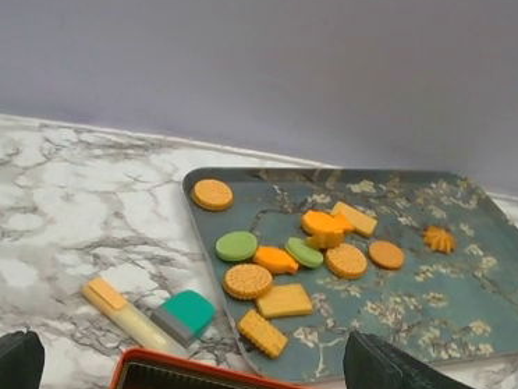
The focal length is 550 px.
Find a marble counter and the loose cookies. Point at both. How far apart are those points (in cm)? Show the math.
Marble counter: pixel (18, 229), depth ≈ 55.7 cm
Loose cookies: pixel (249, 280), depth ≈ 54.6 cm
Difference across the image ≈ 24.1 cm
Depth difference = 55.7 - 54.6 = 1.1 cm
Straight-line distance = √(difference across the image² + depth difference²) = √(24.1² + 1.1²) = 24.1 cm
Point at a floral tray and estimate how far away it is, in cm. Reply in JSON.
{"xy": [462, 286], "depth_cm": 63.9}
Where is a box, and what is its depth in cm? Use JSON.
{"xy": [199, 370], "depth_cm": 42.5}
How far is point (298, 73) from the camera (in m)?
0.68
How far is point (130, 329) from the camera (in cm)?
49.1
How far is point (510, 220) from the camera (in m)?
0.73
